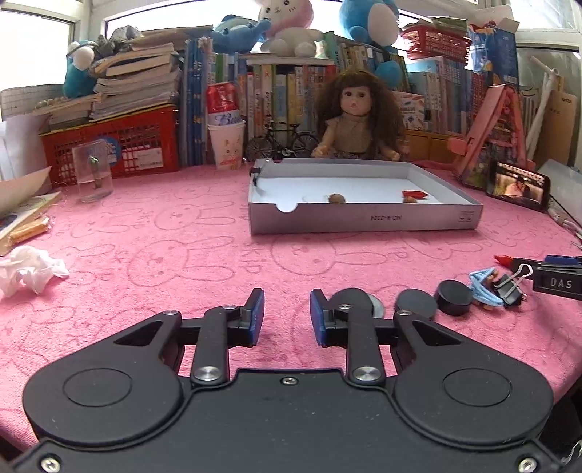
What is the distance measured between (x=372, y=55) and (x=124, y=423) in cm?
78.8

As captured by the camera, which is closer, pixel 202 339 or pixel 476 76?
pixel 202 339

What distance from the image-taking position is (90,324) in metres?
0.155

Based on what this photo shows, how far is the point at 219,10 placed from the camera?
0.602m

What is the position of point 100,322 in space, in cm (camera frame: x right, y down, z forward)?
(-14.2, 7.0, 15.8)

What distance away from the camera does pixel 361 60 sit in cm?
59.3

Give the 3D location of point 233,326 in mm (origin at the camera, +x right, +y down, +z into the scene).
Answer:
(-22, 38, 99)

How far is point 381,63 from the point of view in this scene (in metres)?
0.588

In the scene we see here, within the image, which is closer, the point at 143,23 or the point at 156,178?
the point at 156,178

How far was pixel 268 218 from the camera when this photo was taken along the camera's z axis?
0.278 meters

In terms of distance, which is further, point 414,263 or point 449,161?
point 449,161

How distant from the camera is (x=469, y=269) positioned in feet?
0.758

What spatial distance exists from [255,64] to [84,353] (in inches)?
24.89

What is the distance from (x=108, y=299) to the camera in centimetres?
18.1

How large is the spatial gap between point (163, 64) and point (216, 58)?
0.402 feet

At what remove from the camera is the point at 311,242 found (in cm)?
27.4

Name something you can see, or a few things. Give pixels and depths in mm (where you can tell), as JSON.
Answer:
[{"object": "black binder clip", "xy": [509, 288], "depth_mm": 178}, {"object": "blue clip", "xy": [478, 286], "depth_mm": 184}, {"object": "black disc", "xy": [354, 300]}, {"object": "crumpled tissue", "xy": [29, 270]}, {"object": "grey box tray", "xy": [364, 219], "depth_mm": 287}, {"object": "red crayon", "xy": [414, 194]}]

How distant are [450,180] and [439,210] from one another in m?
0.320
